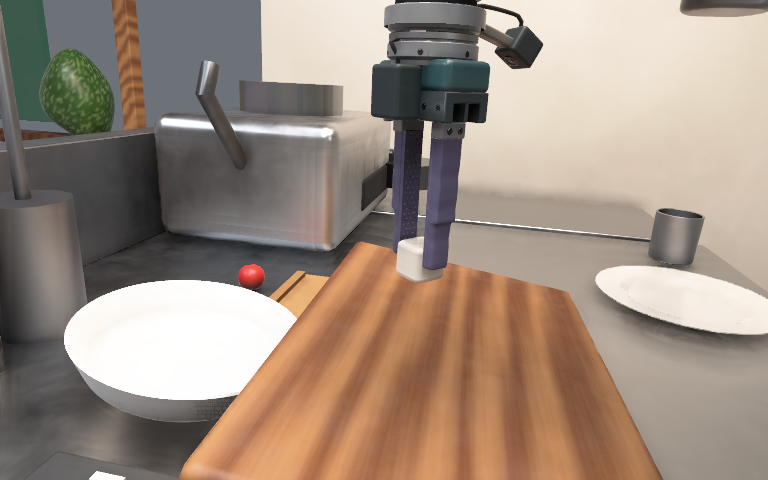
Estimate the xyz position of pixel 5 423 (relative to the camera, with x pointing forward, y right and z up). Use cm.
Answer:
(44.6, -33.7, -16.4)

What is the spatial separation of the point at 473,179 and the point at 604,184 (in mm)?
369

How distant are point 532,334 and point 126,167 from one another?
0.731 metres

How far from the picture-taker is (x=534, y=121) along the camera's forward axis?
141.6cm

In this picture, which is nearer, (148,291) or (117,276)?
(148,291)

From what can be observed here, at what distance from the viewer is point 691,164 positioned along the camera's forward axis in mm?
1367

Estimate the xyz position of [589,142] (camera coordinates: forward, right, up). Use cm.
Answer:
(140.3, 57.7, 27.4)

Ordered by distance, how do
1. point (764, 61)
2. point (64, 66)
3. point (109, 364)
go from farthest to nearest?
point (64, 66), point (764, 61), point (109, 364)

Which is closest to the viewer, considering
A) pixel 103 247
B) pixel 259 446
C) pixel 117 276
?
pixel 259 446

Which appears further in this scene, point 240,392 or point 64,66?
point 64,66

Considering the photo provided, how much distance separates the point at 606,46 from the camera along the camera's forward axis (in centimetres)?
132.8

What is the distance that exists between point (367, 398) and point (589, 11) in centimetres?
128.8

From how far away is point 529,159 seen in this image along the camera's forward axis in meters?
1.448

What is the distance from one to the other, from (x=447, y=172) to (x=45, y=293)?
49.4 centimetres

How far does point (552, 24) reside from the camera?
4.394ft

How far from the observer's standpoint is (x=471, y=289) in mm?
686

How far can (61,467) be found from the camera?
0.384m

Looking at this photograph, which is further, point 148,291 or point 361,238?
point 361,238

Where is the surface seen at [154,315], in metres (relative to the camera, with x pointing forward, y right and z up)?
(0.561, -0.257, -0.085)

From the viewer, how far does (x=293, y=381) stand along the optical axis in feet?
1.346

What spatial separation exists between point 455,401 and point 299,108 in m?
0.709

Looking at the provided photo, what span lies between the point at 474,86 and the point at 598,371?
1.172ft

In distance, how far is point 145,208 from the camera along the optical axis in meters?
0.940
